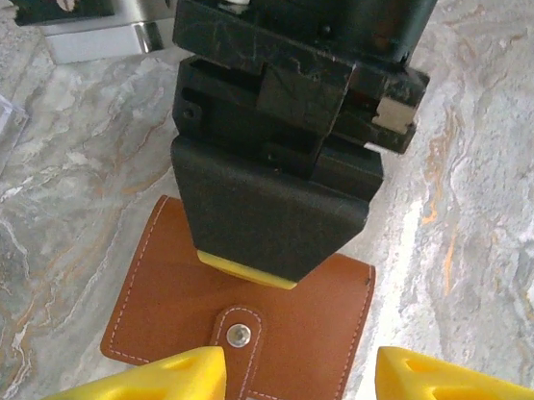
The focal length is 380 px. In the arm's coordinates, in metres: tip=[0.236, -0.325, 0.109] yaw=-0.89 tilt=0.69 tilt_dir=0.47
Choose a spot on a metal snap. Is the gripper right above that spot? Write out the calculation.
Metal snap: at (238, 336)
Spot straight below the gripper: (271, 344)
Gap right in the image ~ -0.015 m
Gap up in the image ~ 0.004 m
Image right, in the arm's axes = (cos(yaw), sin(yaw)) = (cos(-0.89), sin(-0.89)) = (0.629, -0.777)
Image up, in the arm's axes = (-sin(yaw), cos(yaw)) = (0.777, 0.629)
Move = gap right * image right + gap up * image up = -0.015 * (0.629, -0.777) + 0.004 * (0.777, 0.629) = (-0.006, 0.014) m
Target = tip + move = (0.236, -0.325) + (-0.006, 0.014) = (0.230, -0.311) m
Distance to move = sqrt((-0.006)**2 + 0.014**2) = 0.015 m
Lined up (within 0.02 m)? 0.015 < 0.02, so yes
